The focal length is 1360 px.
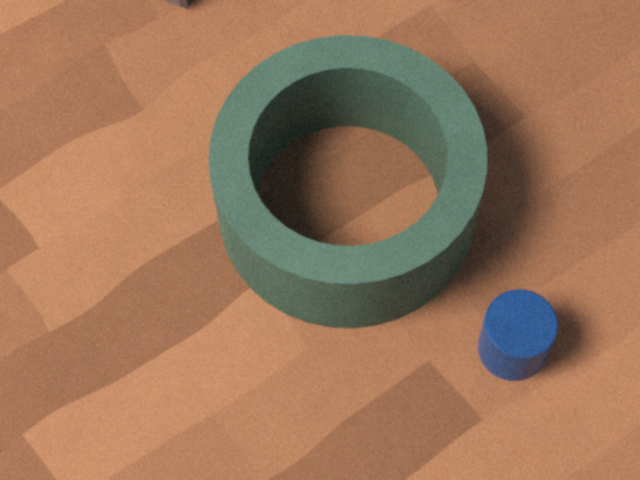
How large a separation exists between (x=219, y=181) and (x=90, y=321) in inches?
3.23

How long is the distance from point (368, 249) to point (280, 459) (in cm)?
8.9

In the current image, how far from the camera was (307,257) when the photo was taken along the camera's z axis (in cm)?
50.3

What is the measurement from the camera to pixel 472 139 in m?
0.521

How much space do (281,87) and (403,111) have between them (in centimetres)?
5.3

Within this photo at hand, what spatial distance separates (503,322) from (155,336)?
13.8cm

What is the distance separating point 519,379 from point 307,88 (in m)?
0.142

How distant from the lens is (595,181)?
567 mm

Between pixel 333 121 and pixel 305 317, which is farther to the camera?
pixel 333 121

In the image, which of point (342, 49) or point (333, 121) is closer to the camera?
point (342, 49)

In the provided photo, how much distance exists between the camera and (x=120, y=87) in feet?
1.928

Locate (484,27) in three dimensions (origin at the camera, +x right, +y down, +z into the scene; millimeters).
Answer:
(72, -93, 597)

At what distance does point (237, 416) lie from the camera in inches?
20.80

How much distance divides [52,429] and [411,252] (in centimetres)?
15.5

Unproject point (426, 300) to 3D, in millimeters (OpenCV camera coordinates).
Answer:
(42, 24, 542)

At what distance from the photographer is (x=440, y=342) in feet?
1.770

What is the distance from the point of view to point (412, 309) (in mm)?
541

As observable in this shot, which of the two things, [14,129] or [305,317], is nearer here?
[305,317]

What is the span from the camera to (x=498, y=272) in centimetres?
55.1

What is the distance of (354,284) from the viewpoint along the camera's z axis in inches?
19.64

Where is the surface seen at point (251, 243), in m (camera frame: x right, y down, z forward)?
(-0.025, 0.001, 0.505)
